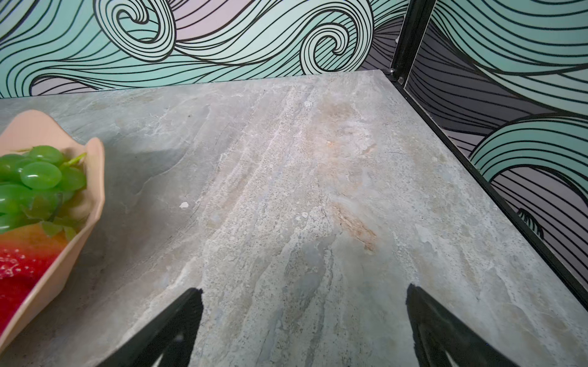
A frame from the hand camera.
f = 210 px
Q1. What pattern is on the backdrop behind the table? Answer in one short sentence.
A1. It has swirling, wave-like shapes filled with curved black lines.

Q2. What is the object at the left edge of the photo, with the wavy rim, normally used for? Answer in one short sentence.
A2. It is normally used for holding or serving food such as fruit.

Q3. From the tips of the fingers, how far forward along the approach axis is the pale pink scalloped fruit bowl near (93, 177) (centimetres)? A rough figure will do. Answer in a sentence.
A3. To be level with the pale pink scalloped fruit bowl near (93, 177), the gripper must still advance 8 cm.

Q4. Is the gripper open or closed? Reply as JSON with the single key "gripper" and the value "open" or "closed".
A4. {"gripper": "open"}

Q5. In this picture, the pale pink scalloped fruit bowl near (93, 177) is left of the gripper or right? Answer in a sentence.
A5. The pale pink scalloped fruit bowl near (93, 177) lies to the gripper's left.

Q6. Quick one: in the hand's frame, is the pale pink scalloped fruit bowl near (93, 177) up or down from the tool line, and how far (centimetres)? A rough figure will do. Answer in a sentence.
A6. Looking through the wrist camera, the vertical separation between the gripper's forward line and the pale pink scalloped fruit bowl near (93, 177) is 2 cm up.

